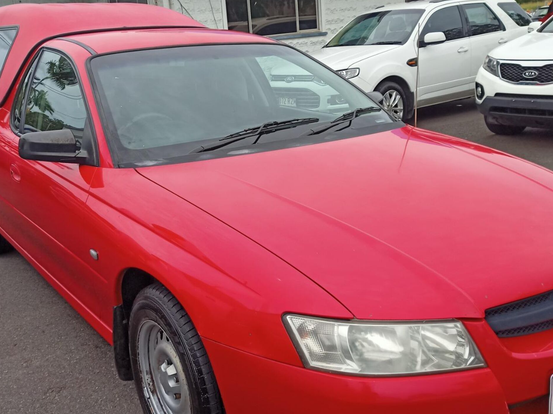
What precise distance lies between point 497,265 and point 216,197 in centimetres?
102

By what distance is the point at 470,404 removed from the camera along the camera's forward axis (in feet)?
6.26

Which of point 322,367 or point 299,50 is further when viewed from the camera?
point 299,50

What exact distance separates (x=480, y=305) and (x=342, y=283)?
410mm

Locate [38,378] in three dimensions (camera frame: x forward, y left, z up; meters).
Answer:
(3.26, 1.20, -0.86)

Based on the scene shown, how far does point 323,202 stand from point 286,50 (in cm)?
176

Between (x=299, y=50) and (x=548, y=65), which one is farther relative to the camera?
(x=548, y=65)

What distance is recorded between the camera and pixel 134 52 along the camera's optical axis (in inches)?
132

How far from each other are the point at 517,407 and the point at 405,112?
7.25 meters

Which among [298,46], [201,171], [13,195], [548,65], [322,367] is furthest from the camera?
[298,46]

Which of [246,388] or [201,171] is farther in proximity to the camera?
[201,171]

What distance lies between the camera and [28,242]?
390 centimetres

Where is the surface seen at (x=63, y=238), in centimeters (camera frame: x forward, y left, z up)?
(322, 106, -16)

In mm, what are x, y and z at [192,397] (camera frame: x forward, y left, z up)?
(2233, 287, -651)

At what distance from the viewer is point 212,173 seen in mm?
2706

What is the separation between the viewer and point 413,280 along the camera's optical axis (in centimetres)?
201

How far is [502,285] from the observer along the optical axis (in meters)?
2.04

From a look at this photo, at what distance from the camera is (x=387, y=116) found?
364cm

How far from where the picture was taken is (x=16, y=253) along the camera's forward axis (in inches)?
202

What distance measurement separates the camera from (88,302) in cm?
311

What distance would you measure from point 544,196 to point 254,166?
1167 mm

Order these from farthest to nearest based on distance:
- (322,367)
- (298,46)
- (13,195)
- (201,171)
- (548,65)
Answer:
(298,46), (548,65), (13,195), (201,171), (322,367)

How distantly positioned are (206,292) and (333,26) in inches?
506
